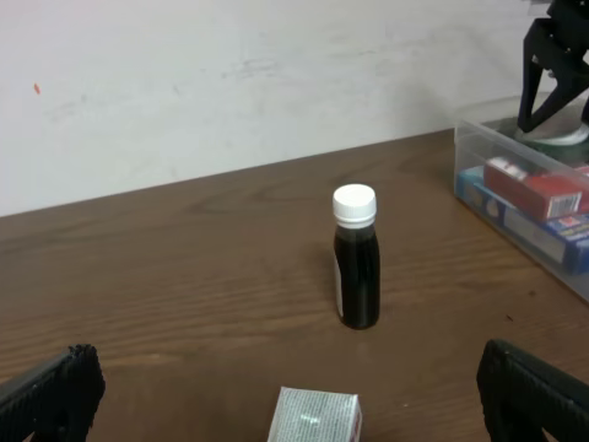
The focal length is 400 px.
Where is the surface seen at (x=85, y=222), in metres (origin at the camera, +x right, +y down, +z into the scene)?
(-0.286, 0.002, 0.532)

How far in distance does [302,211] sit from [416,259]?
0.155 metres

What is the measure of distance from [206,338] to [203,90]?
36.0 centimetres

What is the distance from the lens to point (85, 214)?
554mm

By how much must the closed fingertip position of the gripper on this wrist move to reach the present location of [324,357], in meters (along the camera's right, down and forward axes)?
(0.027, 0.070, 0.209)

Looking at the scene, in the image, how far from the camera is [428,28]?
1.882 ft

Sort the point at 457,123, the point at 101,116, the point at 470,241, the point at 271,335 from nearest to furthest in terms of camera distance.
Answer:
the point at 271,335, the point at 470,241, the point at 457,123, the point at 101,116

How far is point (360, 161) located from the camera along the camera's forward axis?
1.953 ft

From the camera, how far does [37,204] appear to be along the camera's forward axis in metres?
0.586

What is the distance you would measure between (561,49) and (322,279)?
266 mm

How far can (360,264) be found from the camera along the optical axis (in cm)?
29.2

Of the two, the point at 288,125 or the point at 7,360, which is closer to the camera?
the point at 7,360

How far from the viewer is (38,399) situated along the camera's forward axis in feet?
0.245

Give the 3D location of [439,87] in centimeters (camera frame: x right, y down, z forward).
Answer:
(22.4, -20.6, 62.2)

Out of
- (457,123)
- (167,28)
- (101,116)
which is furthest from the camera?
(101,116)

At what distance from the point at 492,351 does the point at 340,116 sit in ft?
1.826

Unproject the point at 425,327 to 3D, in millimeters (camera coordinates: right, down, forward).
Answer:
(103, 84, 318)

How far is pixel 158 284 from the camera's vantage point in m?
0.402

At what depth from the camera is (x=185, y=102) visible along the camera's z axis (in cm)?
55.6

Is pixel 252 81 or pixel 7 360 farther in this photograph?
pixel 252 81

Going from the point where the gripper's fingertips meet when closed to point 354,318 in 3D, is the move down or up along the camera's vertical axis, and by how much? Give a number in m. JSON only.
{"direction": "down", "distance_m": 0.044}

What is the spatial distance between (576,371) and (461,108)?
11.20 inches

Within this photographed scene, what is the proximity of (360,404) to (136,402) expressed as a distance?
161 mm

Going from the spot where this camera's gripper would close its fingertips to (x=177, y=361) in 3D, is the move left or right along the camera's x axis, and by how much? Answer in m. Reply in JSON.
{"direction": "left", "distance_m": 0.089}

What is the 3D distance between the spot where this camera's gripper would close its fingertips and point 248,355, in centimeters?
23.1

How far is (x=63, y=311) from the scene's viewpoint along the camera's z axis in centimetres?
38.1

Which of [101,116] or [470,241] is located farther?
[101,116]
